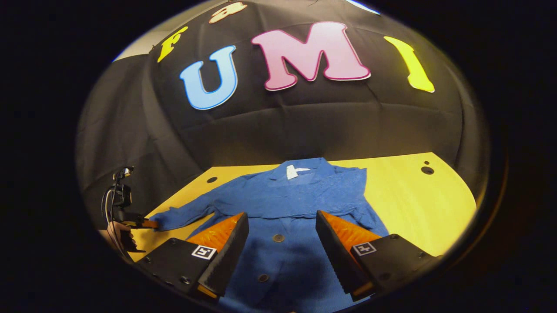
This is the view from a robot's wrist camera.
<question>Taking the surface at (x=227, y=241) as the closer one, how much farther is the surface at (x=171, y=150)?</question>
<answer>around 60.1cm</answer>
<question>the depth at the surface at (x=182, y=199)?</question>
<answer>around 45.1cm</answer>
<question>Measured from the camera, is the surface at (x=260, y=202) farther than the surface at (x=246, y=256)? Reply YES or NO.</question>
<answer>YES</answer>
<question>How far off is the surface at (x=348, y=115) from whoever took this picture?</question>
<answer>around 40.2cm</answer>
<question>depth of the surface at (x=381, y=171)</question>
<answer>around 35.6cm</answer>
